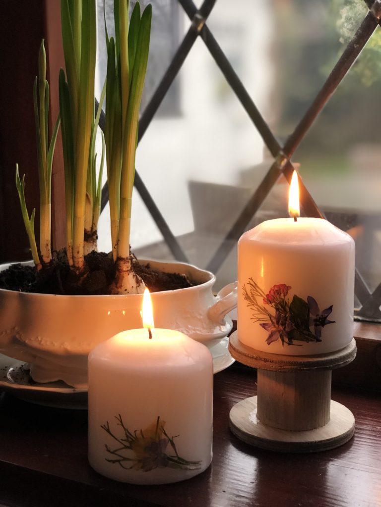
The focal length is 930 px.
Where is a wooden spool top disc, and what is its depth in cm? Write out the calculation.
Location: (289, 360)
Edge pixels: (230, 353), (351, 360)
Apparent span = √((351 − 230)² + (360 − 353)²) = 121 px
Actual span ≈ 7.3 cm
Distance = focal length × actual span / apparent span = 930 × 7.3 / 121 = 56.1 cm
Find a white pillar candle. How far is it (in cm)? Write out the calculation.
Location: (149, 407)
Edge pixels: (148, 483), (152, 330)
Apparent span = √((152 − 148)² + (483 − 330)²) = 153 px
Actual span ≈ 8.8 cm
Distance = focal length × actual span / apparent span = 930 × 8.8 / 153 = 53.5 cm
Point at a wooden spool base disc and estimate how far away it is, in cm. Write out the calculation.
Location: (290, 438)
Edge pixels: (230, 426), (352, 434)
Apparent span = √((352 − 230)² + (434 − 426)²) = 122 px
Actual span ≈ 7.7 cm
Distance = focal length × actual span / apparent span = 930 × 7.7 / 122 = 58.7 cm
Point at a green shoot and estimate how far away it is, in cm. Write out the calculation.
Location: (133, 129)
Edge pixels: (119, 255), (148, 6)
Apparent span = √((148 − 119)² + (255 − 6)²) = 251 px
Actual span ≈ 16.6 cm
Distance = focal length × actual span / apparent span = 930 × 16.6 / 251 = 61.5 cm
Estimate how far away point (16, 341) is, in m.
0.613
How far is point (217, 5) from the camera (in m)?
0.770
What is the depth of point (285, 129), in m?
0.758
